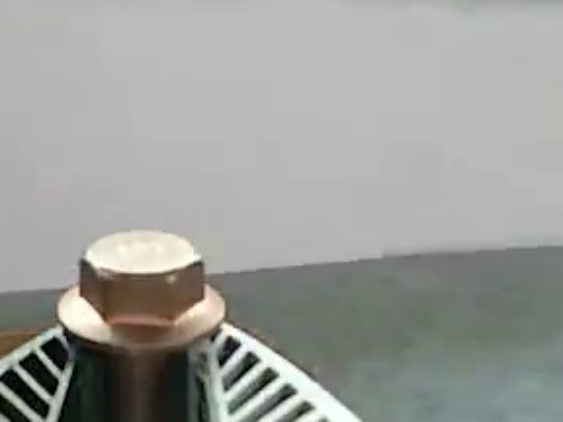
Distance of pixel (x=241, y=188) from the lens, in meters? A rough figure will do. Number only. 0.56
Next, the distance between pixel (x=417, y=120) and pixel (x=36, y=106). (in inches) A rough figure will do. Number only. 10
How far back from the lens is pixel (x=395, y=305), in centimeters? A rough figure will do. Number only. 64
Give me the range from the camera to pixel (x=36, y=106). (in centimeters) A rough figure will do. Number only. 45
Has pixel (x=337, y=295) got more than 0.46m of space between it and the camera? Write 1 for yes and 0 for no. 1
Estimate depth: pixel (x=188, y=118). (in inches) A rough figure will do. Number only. 20
